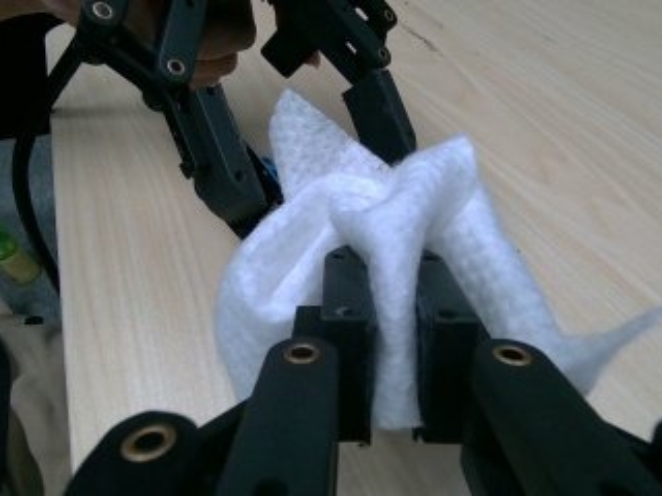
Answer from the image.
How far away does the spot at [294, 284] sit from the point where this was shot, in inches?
About 3.6 inches.
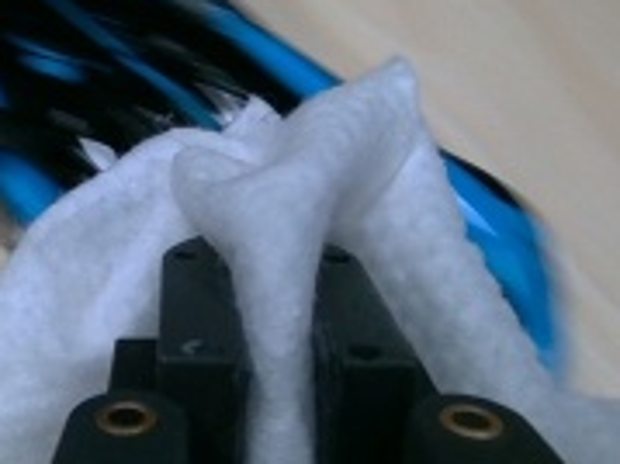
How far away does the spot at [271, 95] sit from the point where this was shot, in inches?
About 5.1 inches.
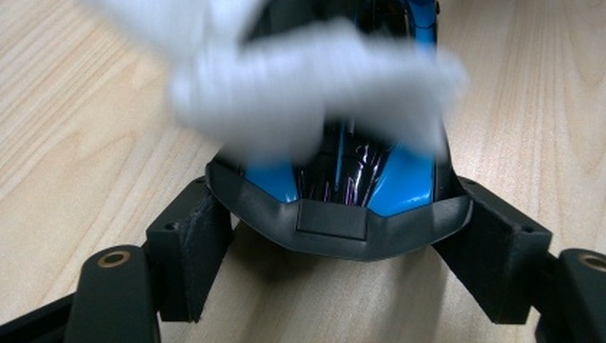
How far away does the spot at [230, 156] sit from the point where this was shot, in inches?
About 3.1 inches.
